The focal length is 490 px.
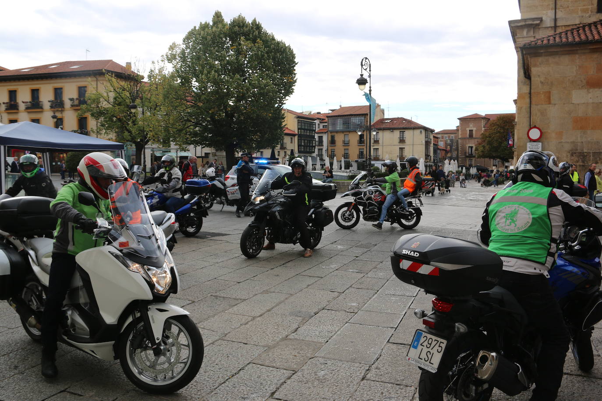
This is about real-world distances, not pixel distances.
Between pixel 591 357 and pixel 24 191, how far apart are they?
8.49 metres

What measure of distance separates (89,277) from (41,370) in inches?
33.1

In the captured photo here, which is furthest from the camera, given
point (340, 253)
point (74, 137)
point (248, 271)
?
point (74, 137)

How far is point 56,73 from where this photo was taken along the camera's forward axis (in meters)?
51.1

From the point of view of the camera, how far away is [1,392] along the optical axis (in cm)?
316

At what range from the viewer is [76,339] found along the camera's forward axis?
3291mm

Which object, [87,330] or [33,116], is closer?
[87,330]

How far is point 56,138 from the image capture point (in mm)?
13719

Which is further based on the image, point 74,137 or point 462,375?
point 74,137

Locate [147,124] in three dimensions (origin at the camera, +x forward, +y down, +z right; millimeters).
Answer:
(33000, -5201, -10417)

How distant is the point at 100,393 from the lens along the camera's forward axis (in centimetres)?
312

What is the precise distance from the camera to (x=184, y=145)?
36.8 m

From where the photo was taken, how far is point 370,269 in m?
6.95

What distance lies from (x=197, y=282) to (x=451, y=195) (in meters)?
23.2

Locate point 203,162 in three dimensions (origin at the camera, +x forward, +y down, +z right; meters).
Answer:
(61.06, -4.83, -12.27)

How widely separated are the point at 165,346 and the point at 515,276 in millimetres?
2101

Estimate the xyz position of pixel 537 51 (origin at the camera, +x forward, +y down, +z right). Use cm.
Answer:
(1627, -499, 794)

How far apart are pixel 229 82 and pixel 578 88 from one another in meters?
21.3

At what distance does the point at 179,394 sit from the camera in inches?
123

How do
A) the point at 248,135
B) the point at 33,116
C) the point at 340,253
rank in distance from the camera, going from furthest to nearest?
1. the point at 33,116
2. the point at 248,135
3. the point at 340,253

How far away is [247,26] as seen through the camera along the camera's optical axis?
1348 inches

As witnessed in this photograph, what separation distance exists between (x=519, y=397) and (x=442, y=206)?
52.5 feet

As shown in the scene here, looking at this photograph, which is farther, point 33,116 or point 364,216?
point 33,116
